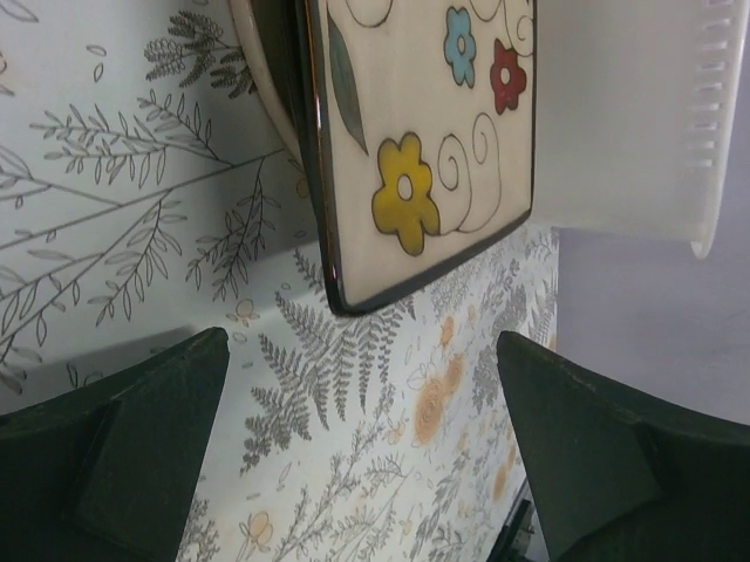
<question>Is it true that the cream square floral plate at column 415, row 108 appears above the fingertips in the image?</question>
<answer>Yes.</answer>
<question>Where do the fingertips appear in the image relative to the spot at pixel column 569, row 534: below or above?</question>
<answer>In the image, the fingertips are above the spot at pixel column 569, row 534.</answer>
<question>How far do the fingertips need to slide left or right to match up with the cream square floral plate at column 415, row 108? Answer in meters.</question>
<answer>For the cream square floral plate at column 415, row 108: 0.020 m to the right.</answer>
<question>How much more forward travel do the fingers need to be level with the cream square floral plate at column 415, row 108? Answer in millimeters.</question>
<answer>88 mm along the approach axis.</answer>
